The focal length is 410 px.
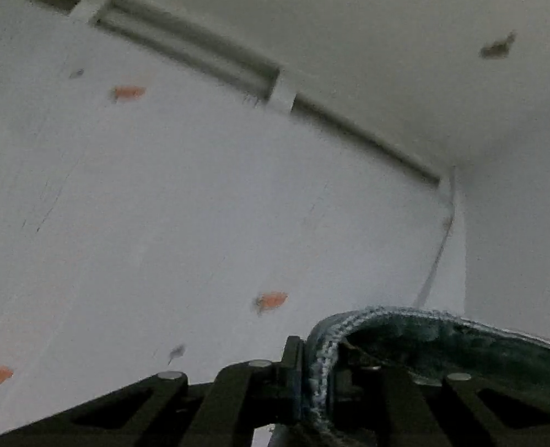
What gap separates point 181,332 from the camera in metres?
0.643

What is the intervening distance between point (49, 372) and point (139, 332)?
0.524ft

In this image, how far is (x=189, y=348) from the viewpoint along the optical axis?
0.637m

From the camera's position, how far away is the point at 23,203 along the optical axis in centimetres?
59.1

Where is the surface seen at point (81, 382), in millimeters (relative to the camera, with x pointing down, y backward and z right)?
(225, -522, -288)

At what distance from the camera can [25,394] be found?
1.554 feet

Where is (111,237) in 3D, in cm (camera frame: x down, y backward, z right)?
(2.0, -65.1, -27.4)

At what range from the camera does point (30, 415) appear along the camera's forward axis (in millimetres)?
462

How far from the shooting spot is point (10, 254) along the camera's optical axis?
55.0 cm

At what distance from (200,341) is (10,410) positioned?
1.094ft

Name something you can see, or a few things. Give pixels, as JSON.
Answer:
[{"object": "white carrot-printed sheet", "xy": [205, 201]}]

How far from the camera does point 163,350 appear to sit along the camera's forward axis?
0.614 m

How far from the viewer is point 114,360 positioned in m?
0.565
